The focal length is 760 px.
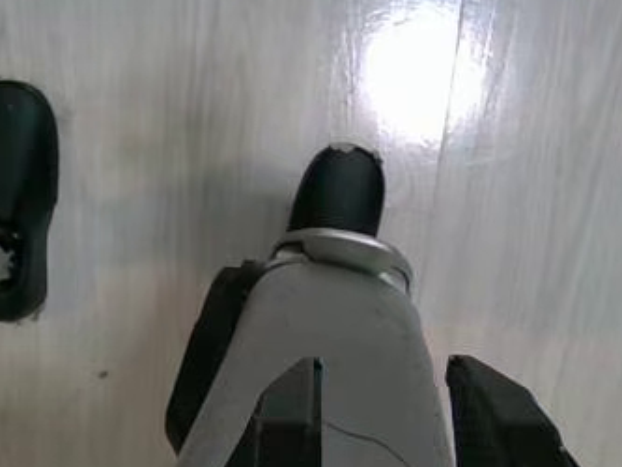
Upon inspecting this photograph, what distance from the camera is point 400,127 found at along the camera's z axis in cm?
61.2

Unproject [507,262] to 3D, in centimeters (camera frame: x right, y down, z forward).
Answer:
(16.4, 2.5, 63.0)

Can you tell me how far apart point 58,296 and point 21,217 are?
3.15 inches

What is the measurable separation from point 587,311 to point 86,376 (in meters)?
0.434

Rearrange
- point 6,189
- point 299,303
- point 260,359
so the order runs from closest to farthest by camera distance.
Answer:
point 260,359 → point 299,303 → point 6,189

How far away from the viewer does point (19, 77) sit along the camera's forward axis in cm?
60.8

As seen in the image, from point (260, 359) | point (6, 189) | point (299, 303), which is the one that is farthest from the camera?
point (6, 189)

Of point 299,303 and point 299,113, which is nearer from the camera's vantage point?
point 299,303

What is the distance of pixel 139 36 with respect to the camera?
601 mm

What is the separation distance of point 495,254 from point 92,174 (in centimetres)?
33.9

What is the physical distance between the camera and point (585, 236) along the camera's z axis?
624 millimetres

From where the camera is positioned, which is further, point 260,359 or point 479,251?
point 479,251

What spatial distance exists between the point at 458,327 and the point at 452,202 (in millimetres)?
109

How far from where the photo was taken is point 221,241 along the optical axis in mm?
631

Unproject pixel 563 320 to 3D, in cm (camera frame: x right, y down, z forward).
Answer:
(21.5, 7.4, 63.9)

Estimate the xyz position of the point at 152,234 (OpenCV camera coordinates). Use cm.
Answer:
(-13.1, 0.1, 62.9)

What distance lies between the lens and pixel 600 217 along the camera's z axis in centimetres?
62.1

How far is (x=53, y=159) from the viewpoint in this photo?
61.0 cm

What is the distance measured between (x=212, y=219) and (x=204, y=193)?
0.022m

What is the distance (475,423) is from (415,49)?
53.9 cm

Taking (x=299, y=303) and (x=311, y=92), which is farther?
(x=311, y=92)

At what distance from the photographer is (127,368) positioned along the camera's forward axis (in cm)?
64.9

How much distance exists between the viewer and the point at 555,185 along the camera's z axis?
617 millimetres
